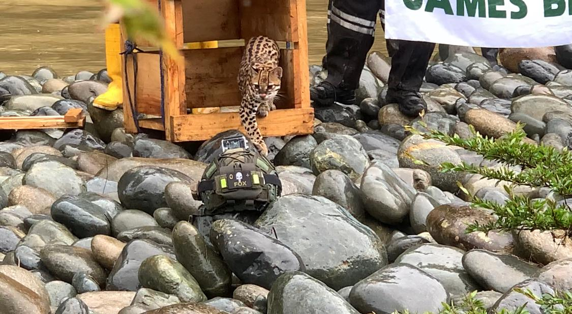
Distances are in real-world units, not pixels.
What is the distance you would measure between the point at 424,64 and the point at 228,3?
1.77 m

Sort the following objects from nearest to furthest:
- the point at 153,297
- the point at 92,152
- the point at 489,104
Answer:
the point at 153,297 → the point at 92,152 → the point at 489,104

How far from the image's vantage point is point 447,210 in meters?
4.33

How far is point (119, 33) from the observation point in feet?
22.5

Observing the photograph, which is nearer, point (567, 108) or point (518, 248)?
point (518, 248)

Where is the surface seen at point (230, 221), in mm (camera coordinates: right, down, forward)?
(-247, 286, 3734)

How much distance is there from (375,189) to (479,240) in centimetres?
79

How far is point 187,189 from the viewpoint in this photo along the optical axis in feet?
15.2

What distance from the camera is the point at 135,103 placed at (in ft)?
21.1

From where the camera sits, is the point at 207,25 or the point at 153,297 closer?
the point at 153,297

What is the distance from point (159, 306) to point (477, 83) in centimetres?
654

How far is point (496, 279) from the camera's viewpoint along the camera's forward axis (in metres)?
3.64

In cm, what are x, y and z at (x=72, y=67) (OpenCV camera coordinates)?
(-277, -116, 1088)

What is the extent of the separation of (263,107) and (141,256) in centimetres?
236

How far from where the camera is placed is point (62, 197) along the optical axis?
186 inches

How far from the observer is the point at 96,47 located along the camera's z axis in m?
12.6

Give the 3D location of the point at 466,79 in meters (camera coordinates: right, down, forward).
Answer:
(2.01, -0.86, 9.30)

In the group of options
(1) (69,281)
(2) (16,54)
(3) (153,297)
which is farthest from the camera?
(2) (16,54)

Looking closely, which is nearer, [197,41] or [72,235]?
[72,235]

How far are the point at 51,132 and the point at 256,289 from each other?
13.9 feet

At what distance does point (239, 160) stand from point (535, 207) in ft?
7.75

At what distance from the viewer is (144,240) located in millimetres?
4043

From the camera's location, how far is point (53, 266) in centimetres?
396
